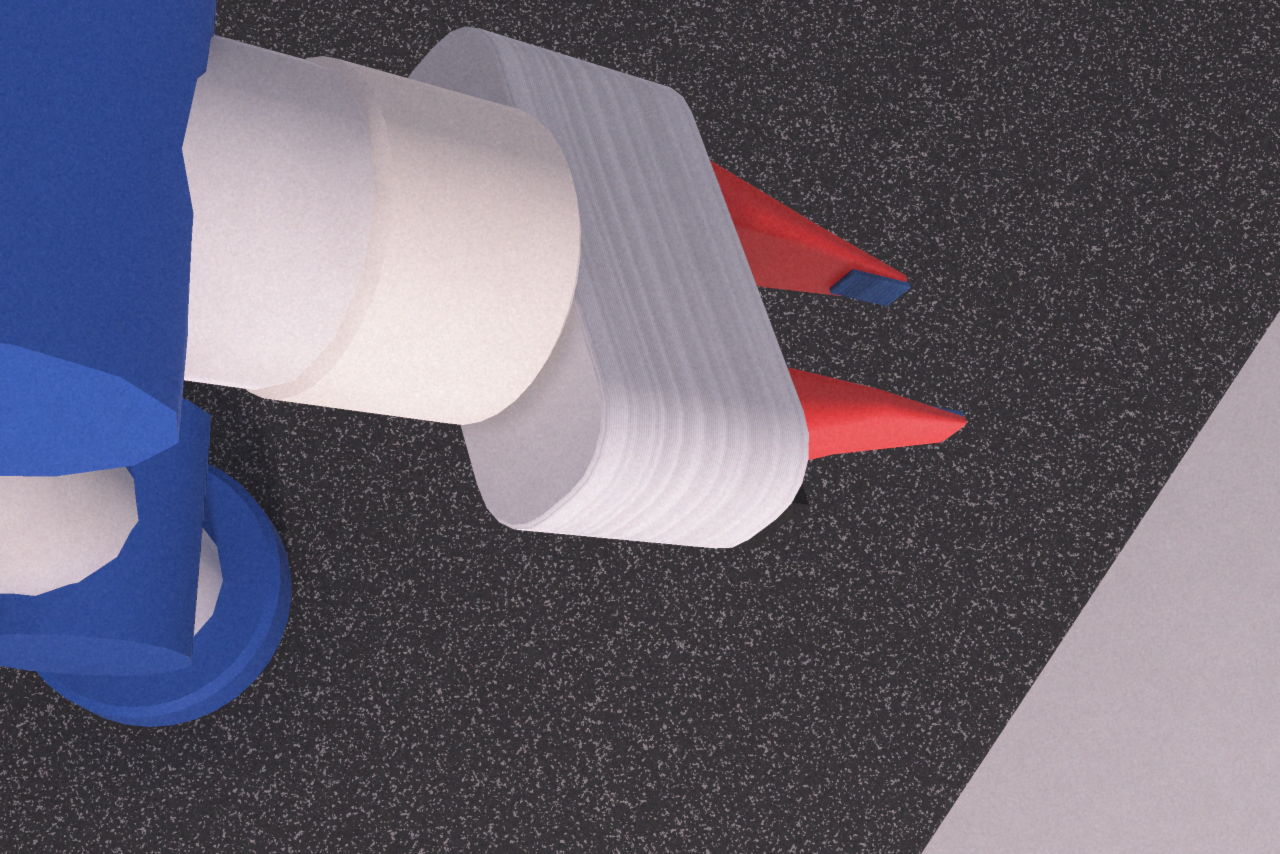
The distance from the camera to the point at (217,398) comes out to 907 mm.
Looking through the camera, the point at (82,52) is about 331 mm away.
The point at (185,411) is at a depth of 755 mm.
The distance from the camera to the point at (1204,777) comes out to 1741 mm.
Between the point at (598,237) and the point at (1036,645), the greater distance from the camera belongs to the point at (1036,645).
